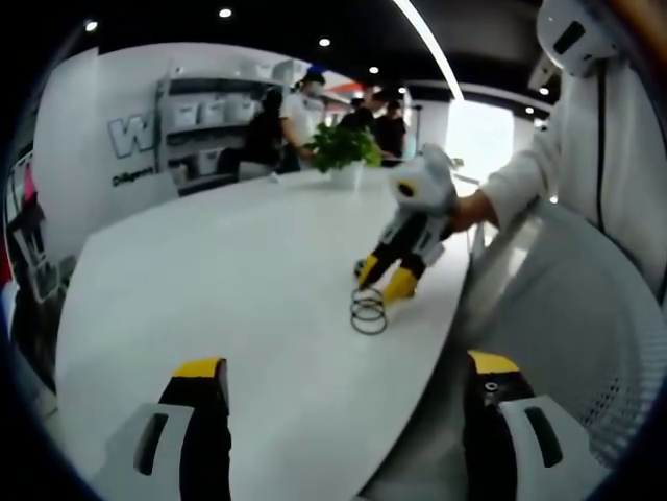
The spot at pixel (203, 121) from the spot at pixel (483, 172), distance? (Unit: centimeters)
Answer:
Somewhere around 507.4 centimeters.
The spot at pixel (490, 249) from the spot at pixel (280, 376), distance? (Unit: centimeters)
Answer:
Somewhere around 40.4 centimeters.
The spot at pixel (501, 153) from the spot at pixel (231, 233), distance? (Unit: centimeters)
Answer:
Somewhere around 528.6 centimeters.
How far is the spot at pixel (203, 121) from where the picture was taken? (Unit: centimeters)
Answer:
Roughly 151.9 centimeters from the viewpoint.
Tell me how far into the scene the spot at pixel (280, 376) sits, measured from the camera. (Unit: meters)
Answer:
That's 0.187 meters.
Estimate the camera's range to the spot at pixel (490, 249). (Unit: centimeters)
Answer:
Depth: 35.4 centimeters.
